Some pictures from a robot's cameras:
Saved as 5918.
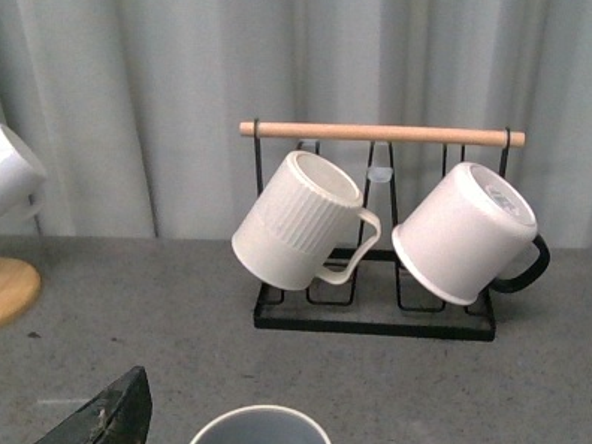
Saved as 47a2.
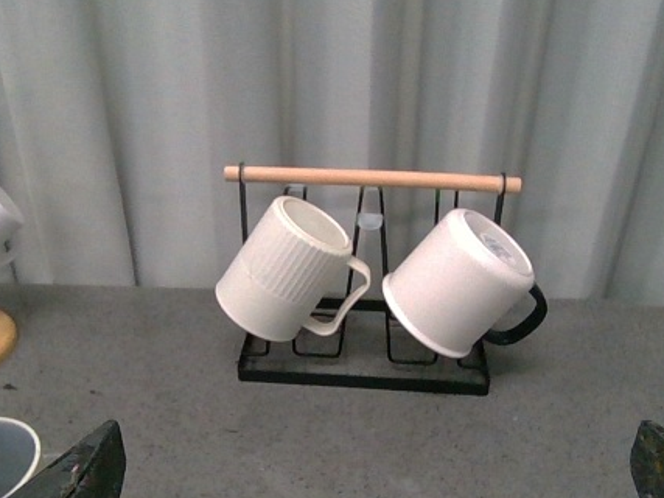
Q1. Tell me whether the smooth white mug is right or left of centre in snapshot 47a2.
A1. right

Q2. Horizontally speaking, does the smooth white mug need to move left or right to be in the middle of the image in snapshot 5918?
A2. left

